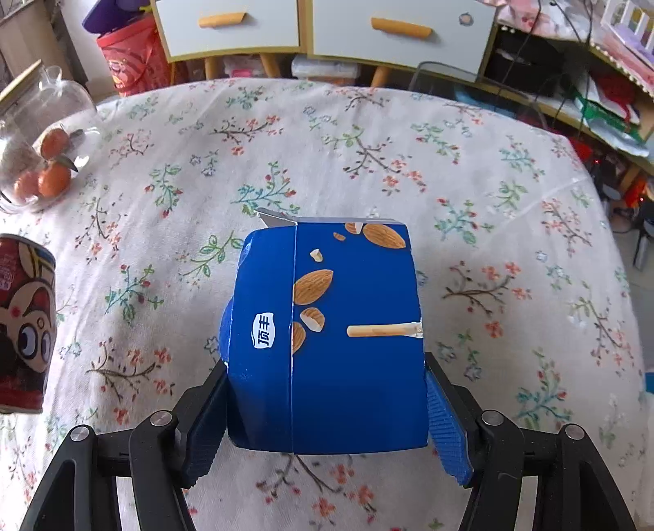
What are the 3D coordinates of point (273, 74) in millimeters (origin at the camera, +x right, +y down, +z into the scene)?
(-137, -507, 583)

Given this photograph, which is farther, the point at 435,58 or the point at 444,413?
the point at 435,58

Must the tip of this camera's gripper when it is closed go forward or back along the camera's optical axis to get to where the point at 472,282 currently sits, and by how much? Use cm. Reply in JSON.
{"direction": "forward", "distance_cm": 2.9}

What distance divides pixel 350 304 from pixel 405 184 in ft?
0.39

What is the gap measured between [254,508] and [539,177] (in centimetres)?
31.2

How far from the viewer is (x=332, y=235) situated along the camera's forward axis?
0.372 feet

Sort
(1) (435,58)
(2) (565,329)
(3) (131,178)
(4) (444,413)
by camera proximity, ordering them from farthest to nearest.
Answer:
(1) (435,58) > (3) (131,178) > (2) (565,329) > (4) (444,413)

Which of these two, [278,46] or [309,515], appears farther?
[278,46]

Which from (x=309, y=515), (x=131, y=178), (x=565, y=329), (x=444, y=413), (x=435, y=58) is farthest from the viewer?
(x=435, y=58)

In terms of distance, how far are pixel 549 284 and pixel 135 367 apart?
0.951ft

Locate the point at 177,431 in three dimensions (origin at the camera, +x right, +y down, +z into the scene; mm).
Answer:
(-42, 44, 62)

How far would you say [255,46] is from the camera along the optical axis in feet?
1.66

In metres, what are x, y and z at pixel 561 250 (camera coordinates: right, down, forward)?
(0.177, -0.018, 0.161)

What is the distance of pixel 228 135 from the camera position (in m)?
0.21

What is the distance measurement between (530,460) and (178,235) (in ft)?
0.73

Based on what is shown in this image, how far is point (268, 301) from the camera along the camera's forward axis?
0.10 metres

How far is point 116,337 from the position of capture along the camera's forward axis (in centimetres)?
15.6

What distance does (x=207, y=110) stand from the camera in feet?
0.71

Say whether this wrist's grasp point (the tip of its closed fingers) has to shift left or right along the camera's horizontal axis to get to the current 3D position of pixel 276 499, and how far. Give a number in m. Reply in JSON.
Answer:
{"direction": "left", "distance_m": 0.029}

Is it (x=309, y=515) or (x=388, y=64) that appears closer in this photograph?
(x=309, y=515)

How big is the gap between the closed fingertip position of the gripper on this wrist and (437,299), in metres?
0.07

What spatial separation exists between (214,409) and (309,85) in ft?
0.86

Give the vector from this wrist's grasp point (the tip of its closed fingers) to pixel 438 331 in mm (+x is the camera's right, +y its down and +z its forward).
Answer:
(62, -4, 22)

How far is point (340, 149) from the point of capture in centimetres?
19.3

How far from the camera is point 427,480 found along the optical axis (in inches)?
4.78

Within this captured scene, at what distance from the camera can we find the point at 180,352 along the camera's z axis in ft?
0.51

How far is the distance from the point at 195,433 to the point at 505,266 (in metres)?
0.19
